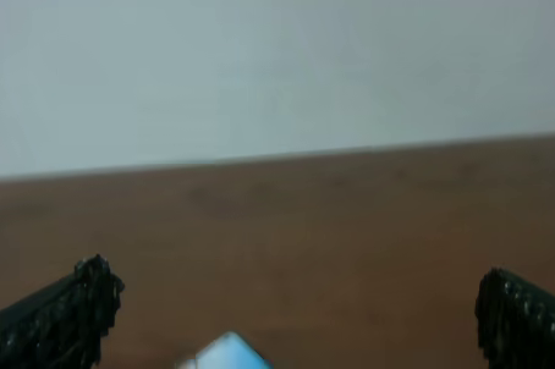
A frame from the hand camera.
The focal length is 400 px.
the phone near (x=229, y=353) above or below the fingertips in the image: below
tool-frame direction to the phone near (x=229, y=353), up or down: down
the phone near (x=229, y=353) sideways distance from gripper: left: 2.0 inches
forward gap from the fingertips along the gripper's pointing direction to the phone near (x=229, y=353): 5.0 inches
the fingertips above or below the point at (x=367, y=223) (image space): below
